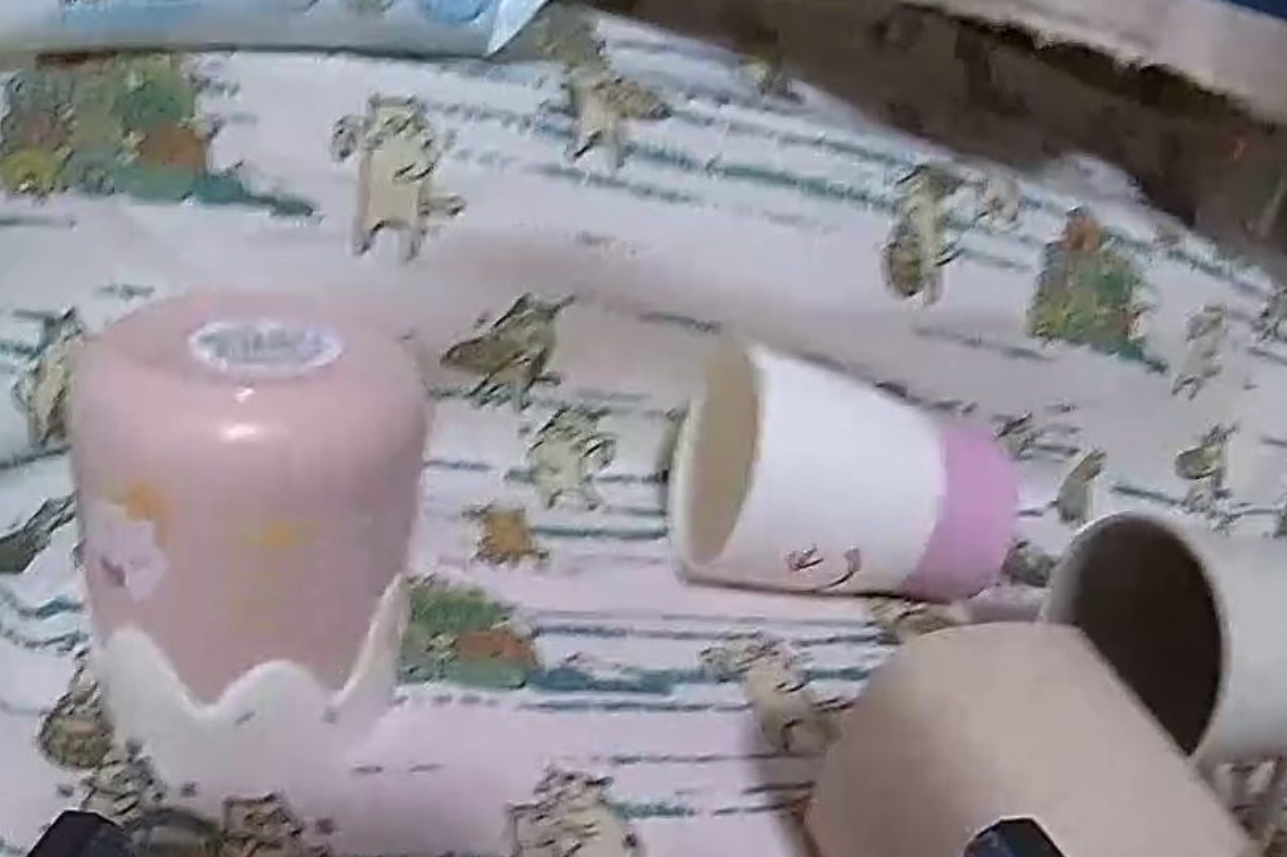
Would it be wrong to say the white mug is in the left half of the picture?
yes
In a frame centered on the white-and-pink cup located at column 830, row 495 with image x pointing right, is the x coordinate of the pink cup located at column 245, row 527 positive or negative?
negative
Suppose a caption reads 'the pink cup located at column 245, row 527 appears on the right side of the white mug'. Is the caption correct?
no
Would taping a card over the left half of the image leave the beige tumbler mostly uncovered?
yes
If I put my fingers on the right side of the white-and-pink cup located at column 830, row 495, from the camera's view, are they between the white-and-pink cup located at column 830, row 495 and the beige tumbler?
yes
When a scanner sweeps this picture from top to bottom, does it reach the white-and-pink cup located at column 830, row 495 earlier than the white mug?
yes
